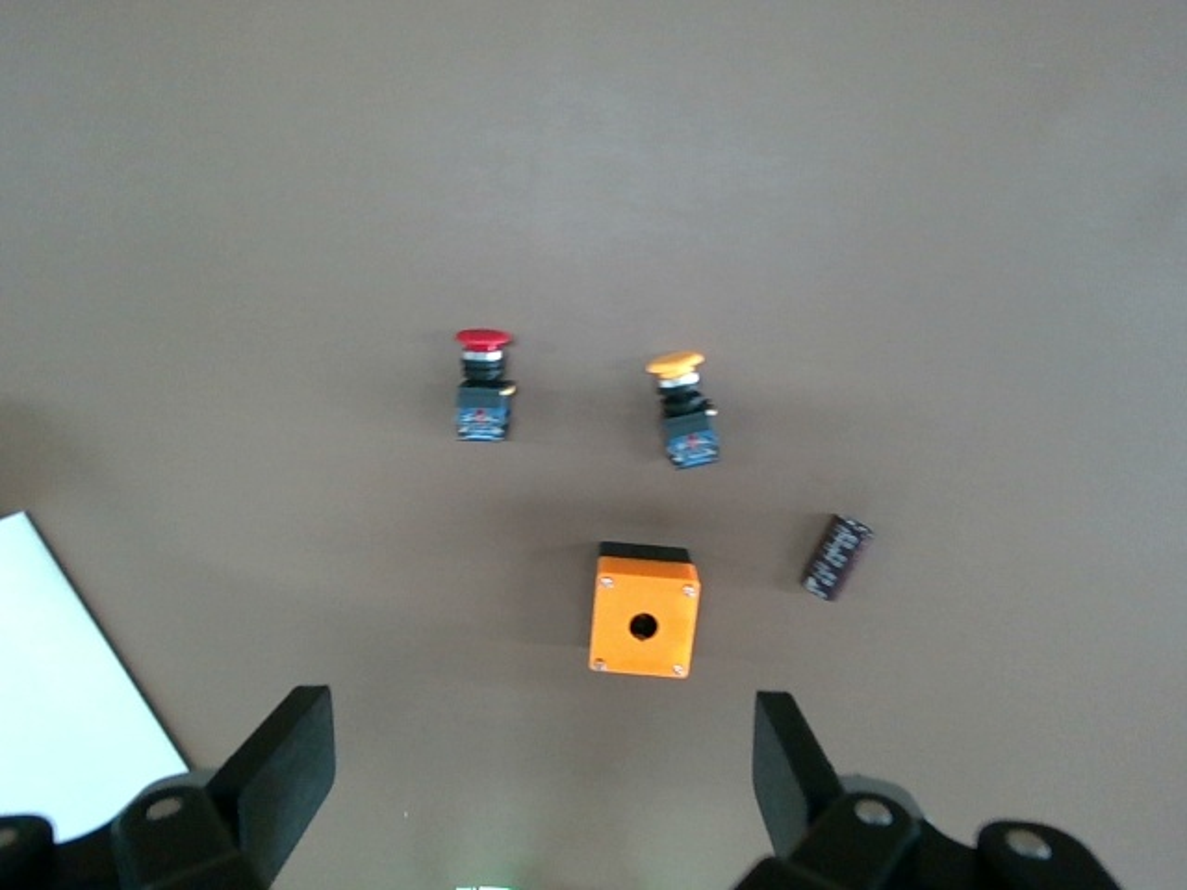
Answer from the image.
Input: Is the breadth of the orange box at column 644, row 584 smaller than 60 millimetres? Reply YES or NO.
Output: NO.
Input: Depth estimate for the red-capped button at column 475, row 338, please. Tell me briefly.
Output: The red-capped button at column 475, row 338 appears at a camera distance of 506 millimetres.
